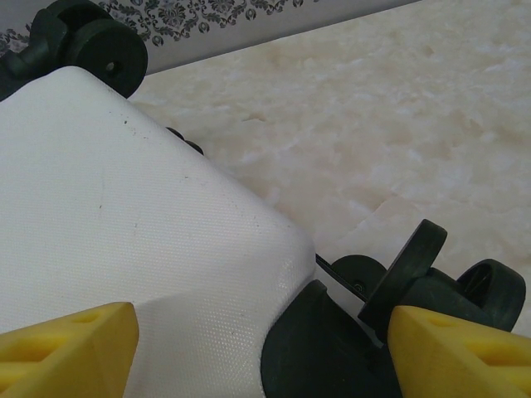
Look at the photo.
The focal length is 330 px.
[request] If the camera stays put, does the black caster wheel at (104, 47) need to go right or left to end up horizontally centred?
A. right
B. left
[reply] A
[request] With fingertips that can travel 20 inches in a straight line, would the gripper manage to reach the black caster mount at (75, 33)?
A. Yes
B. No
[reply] A
